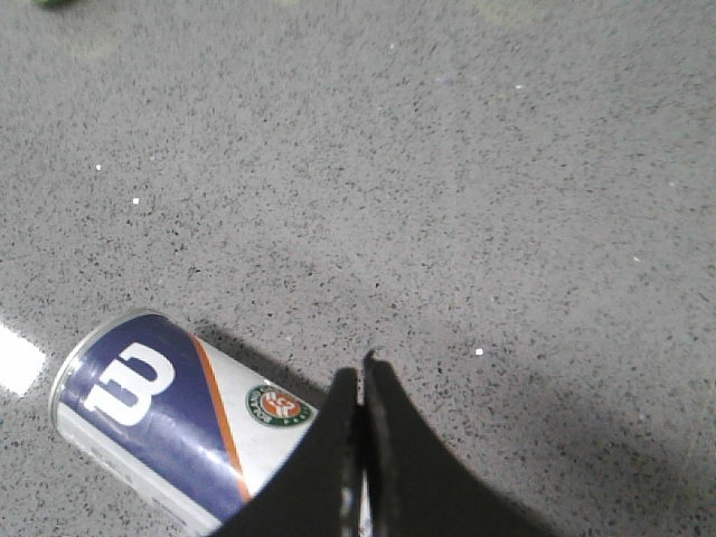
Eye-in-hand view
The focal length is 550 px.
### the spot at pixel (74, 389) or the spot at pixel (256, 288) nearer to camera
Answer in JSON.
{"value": "spot at pixel (74, 389)"}

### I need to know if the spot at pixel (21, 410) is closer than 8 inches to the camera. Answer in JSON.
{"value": false}

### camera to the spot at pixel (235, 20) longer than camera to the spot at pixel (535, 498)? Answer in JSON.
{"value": true}

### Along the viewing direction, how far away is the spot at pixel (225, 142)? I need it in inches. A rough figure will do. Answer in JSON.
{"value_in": 15}

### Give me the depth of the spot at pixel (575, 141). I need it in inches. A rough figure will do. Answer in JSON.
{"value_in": 13}

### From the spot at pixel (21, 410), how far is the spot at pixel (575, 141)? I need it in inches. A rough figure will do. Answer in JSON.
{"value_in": 15}

